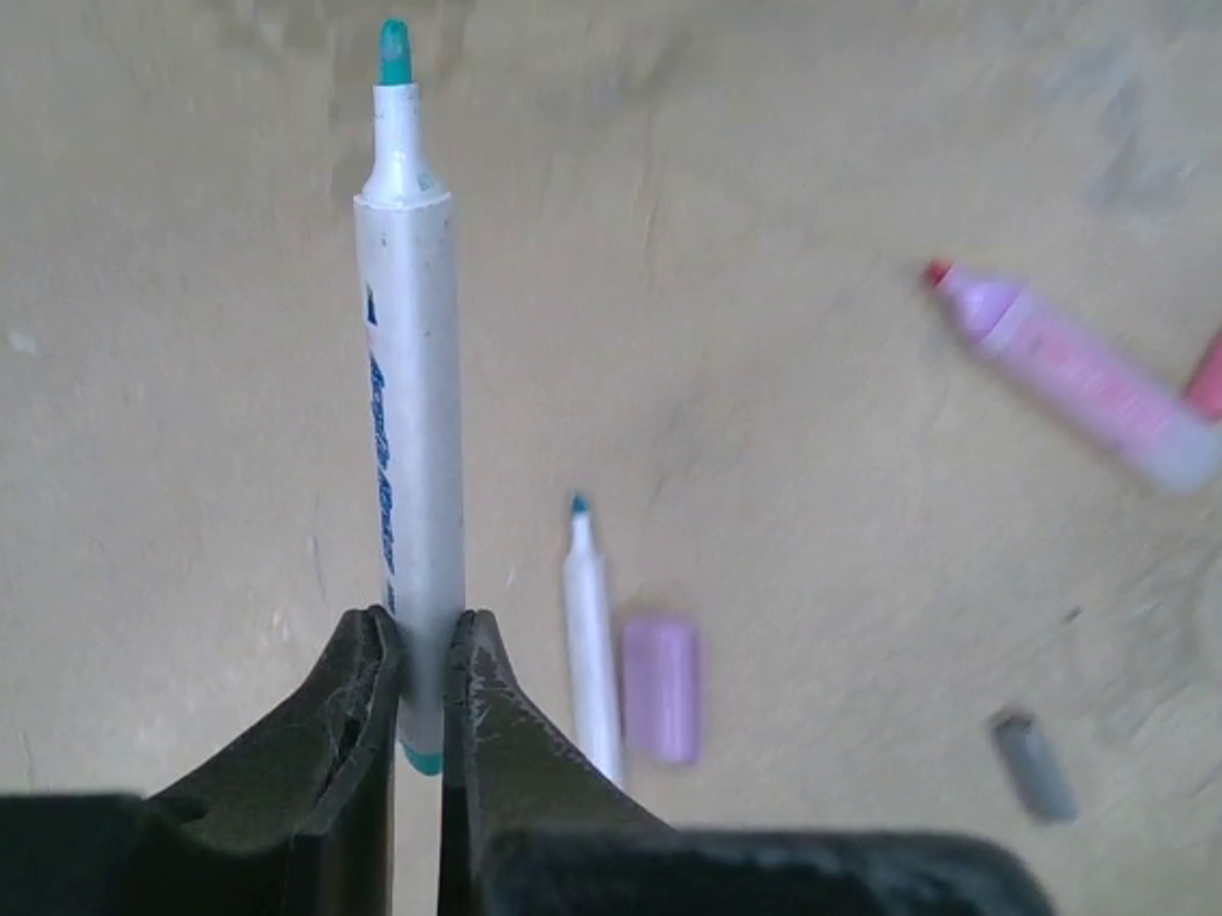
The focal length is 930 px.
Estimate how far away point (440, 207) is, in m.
0.12
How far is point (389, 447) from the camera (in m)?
0.13
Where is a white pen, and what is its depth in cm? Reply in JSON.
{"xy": [414, 382], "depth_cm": 12.1}
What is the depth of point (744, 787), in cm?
28.3
